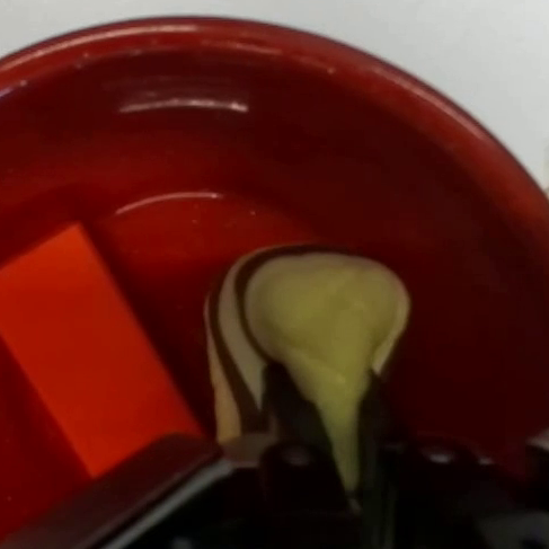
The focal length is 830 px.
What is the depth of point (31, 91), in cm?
15.3
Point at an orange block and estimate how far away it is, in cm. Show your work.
Position in the image: (60, 312)
Endpoints: (35, 389), (140, 327)
Span in pixels = sqrt((140 - 35)^2 + (389 - 327)^2) = 122 px
Physical span ≈ 2.8 cm
Depth = focal length * physical span / span in pixels = 830 * 2.8 / 122 = 19.0 cm
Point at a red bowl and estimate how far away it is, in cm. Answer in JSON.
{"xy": [220, 138], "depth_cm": 17.6}
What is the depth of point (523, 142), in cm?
19.0
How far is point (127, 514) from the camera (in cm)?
11.1
